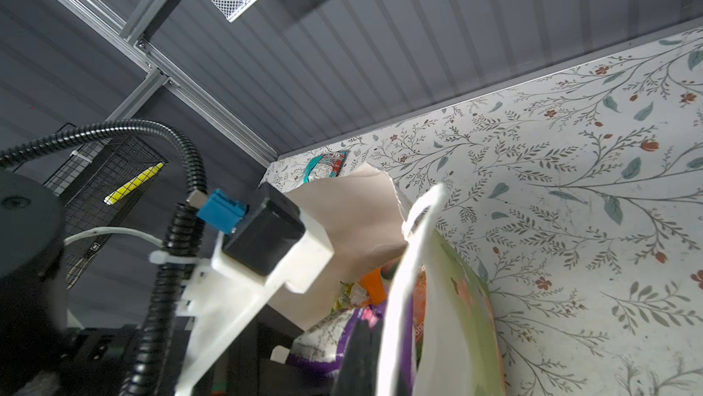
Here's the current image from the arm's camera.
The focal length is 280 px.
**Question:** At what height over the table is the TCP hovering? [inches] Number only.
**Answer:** 11.3

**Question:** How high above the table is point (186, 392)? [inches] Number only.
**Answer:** 11.3

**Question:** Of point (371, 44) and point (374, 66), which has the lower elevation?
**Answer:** point (374, 66)

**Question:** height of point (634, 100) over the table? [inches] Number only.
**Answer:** 0.0

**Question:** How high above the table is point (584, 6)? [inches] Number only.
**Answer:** 2.5

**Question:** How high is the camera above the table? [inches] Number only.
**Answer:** 14.7

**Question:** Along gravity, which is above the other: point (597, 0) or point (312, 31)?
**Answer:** point (312, 31)

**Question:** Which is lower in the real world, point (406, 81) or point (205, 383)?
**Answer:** point (406, 81)

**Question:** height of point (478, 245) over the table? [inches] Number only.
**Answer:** 0.0

